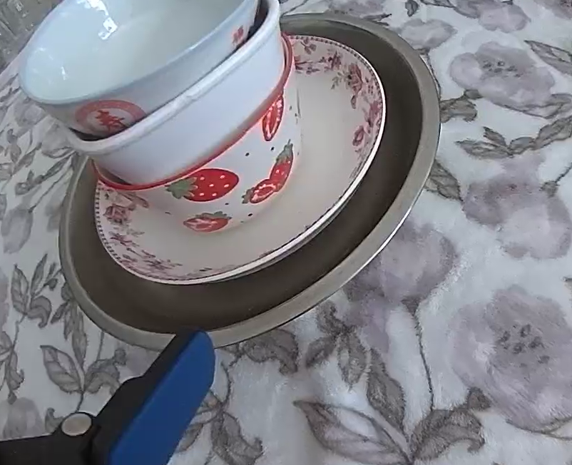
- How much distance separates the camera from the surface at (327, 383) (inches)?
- 8.2 inches, roughly.
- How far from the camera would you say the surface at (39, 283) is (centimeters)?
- Approximately 32.1 centimeters.
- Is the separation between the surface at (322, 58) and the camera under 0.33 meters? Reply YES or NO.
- YES.
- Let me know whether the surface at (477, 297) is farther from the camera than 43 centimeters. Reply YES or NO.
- NO.
